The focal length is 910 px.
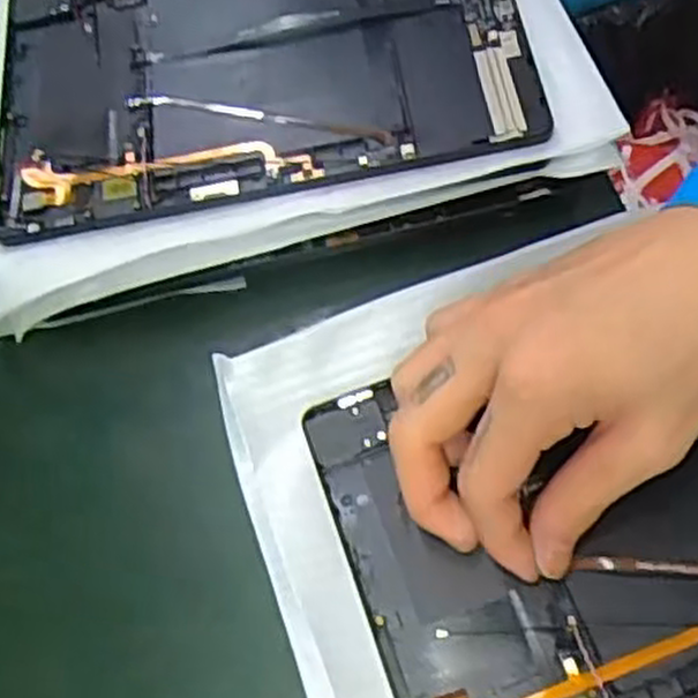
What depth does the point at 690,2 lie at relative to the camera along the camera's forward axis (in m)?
0.68

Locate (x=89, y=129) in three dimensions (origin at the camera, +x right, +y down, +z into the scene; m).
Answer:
(-0.112, -0.095, 0.401)

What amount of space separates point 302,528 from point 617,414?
0.400 ft

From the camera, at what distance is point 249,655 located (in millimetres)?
325

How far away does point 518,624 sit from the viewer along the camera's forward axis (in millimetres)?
315

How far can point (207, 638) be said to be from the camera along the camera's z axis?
331 millimetres

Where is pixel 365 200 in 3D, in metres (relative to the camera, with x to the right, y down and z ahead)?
(0.007, -0.060, 0.369)

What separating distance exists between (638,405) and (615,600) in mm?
78

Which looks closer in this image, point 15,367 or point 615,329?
point 615,329

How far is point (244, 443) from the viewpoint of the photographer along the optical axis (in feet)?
1.17

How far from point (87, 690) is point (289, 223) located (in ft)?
0.61

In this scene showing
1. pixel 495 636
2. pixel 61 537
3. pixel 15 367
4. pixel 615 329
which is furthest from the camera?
pixel 15 367

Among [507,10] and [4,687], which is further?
[507,10]

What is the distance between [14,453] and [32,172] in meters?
0.12

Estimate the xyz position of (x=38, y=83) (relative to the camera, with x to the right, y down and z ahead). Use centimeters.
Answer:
(-13.9, -11.9, 41.6)

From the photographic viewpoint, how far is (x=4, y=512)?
367 millimetres

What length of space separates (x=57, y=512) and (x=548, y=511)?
0.623 ft

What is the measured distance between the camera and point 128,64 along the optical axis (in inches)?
16.51

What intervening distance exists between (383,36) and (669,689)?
29.2cm

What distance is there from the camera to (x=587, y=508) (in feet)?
0.99

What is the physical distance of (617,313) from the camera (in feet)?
0.90

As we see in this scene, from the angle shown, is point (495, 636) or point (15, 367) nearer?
point (495, 636)

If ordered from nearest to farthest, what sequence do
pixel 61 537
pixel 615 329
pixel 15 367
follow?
pixel 615 329 < pixel 61 537 < pixel 15 367
